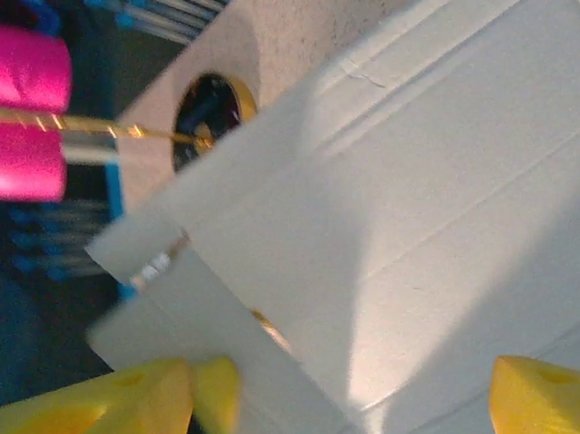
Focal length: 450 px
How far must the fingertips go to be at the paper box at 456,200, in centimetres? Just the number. 13
